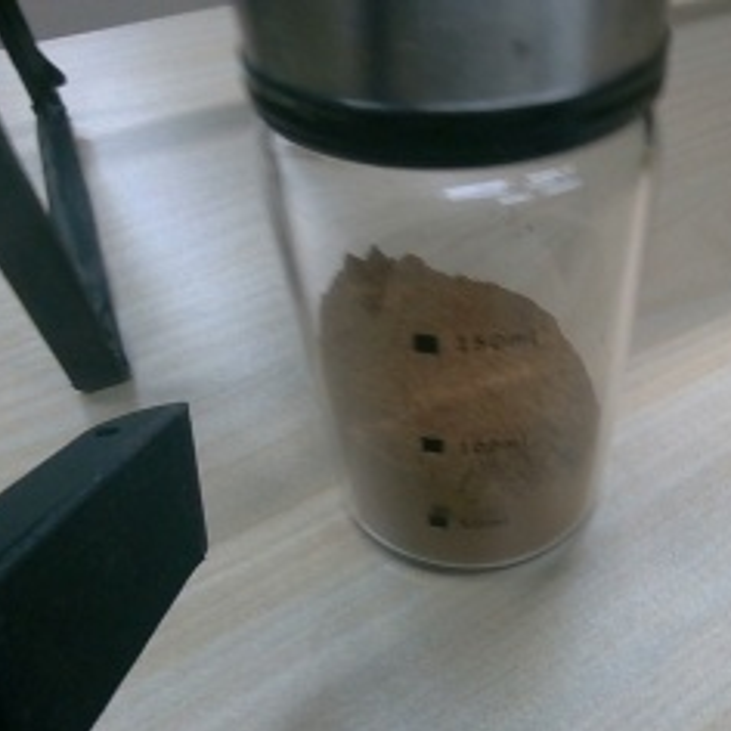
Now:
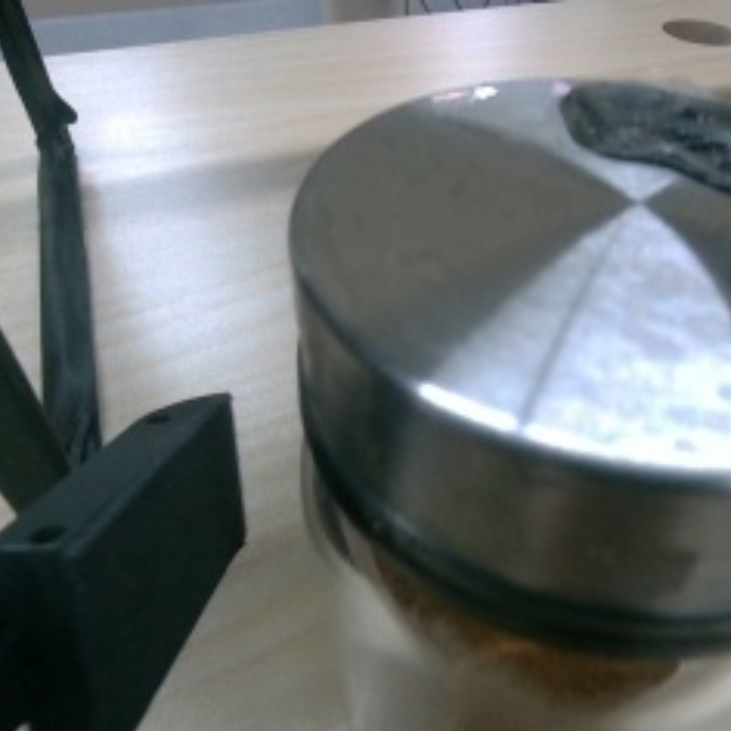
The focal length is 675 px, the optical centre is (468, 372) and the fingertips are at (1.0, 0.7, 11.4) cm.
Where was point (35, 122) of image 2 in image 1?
[29, 88]
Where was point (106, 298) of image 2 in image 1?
[106, 218]
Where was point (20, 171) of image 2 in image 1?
[19, 134]
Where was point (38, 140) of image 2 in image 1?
[33, 105]
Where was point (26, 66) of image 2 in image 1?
[17, 37]
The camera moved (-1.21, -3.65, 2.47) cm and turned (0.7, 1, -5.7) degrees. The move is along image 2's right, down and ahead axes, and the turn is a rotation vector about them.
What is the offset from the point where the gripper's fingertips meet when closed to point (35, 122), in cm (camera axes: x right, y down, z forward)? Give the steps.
Same point in image 1: (29, 88)
Lens distortion: small
With the camera's turn undone = (29, 88) rotated by (-0.7, -1, 5.7) degrees = (45, 52)
Parallax in y = 52 - 122 = -70 px
Pixels from centre = 52 - 372 = -320 px
Depth = (focal length × move down - pixels from centre × move ahead) / parallax = (675 × (-3.65) - (-320) × 2.47) / (-70) = (-2463.75 - (-790.4)) / (-70) = -1673.35 / (-70) = 23.9 cm
Right of the camera ≈ -15.5 cm
Down from the camera ≈ -9.0 cm
From the fingertips = (right, down, depth) - fingertips = (-15.5, -9.0, 23.9) - (1.0, 0.7, 11.4) = (-16.5, -9.7, 12.5) cm
Between the fingers? no
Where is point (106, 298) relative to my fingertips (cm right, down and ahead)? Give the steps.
Same point in image 1: (106, 218)
Lens distortion: small
With the camera's turn undone = (106, 218) rotated by (-0.7, -1, 5.7) degrees = (109, 189)
Parallax in y = 189 - 298 = -109 px
Pixels from centre = 189 - 372 = -183 px
Depth = (focal length × move down - pixels from centre × move ahead) / parallax = (675 × (-3.65) - (-183) × 2.47) / (-109) = (-2463.75 - (-452.01)) / (-109) = -2011.74 / (-109) = 18.5 cm
Right of the camera = (x - centre x) × depth / focal length = (106 - 468) × 18.5 / 675 = -9.9 cm
Down from the camera = (y - centre y) × depth / focal length = (298 - 372) × 18.5 / 675 = -2.0 cm
From the fingertips = (right, down, depth) - fingertips = (-9.9, -2.0, 18.5) - (1.0, 0.7, 11.4) = (-10.9, -2.7, 7.1) cm
Between the fingers? no
